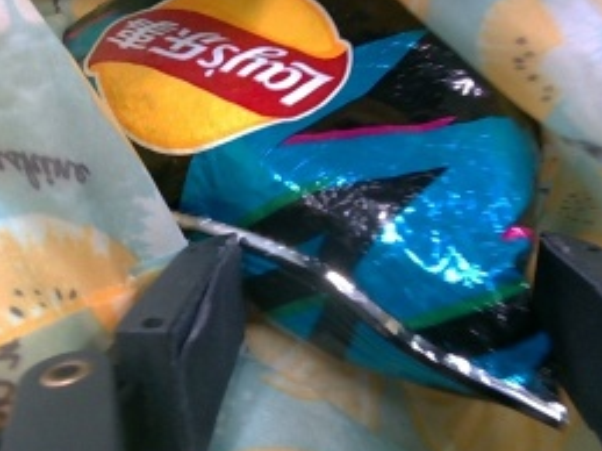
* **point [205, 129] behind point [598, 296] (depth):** 5.2 cm.
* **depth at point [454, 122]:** 11.5 cm.
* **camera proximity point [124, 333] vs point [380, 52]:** Point [124, 333].
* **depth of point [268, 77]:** 12.3 cm.
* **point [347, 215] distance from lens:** 9.0 cm.
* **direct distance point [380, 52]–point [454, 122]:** 2.5 cm.
